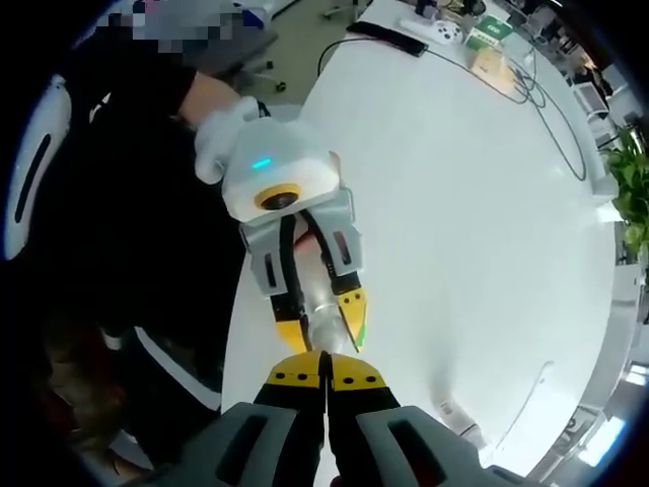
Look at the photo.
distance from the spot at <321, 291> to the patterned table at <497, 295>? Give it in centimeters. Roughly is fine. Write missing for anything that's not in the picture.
missing

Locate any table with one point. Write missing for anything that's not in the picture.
<456, 203>

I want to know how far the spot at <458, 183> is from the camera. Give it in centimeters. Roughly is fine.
Its depth is about 25 cm.

